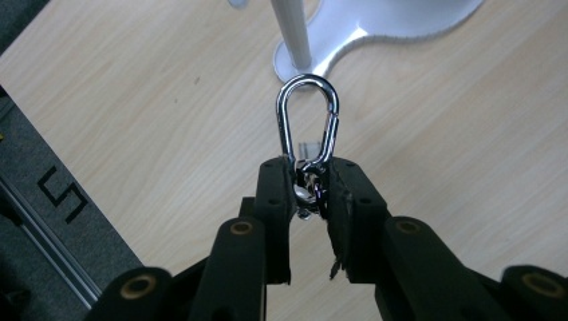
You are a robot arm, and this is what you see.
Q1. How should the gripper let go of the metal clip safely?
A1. Lower it until it rests on the table, then open the jaws slowly.

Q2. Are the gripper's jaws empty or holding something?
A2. Holding something

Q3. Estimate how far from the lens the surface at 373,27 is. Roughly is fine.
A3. 284 millimetres

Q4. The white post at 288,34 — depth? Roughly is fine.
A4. 216 millimetres

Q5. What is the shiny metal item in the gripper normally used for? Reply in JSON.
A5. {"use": "clipping or fastening things together"}

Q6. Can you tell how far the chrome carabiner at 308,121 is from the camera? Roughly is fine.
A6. 305 millimetres

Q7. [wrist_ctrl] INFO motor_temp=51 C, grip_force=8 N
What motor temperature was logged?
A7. 51 C

